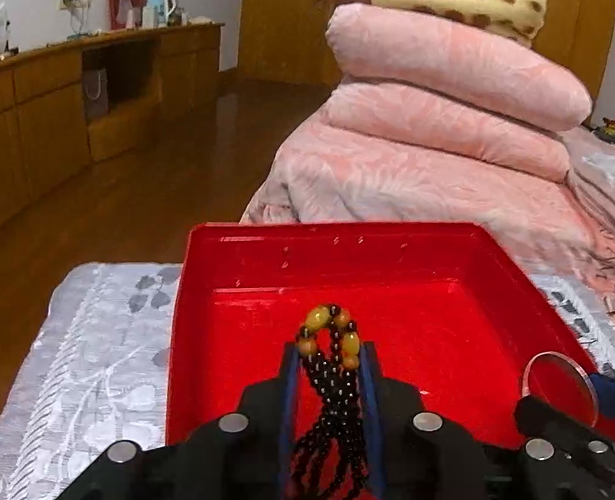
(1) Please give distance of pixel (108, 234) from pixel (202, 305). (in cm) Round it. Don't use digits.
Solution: one hundred twelve centimetres
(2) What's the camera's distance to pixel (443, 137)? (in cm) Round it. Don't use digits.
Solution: seventy-seven centimetres
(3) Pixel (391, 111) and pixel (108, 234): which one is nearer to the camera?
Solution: pixel (391, 111)
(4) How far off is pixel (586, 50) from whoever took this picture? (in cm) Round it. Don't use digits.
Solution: two hundred nineteen centimetres
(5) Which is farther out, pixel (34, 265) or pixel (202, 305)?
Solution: pixel (34, 265)
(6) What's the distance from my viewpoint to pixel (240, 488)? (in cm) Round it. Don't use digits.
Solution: six centimetres
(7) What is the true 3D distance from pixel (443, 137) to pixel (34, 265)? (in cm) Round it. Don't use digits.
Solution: one hundred twenty-nine centimetres
